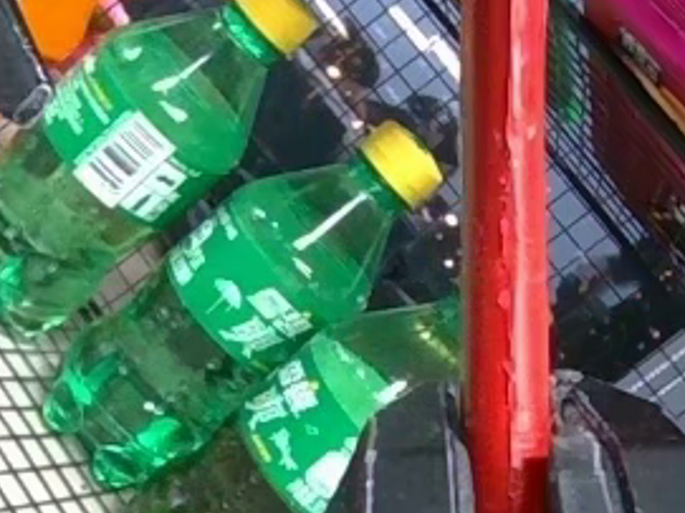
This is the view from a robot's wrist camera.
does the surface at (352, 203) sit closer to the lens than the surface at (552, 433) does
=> no
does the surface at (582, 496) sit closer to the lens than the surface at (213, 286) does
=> yes
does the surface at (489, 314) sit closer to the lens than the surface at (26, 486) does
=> yes
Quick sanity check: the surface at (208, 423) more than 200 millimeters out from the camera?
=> yes
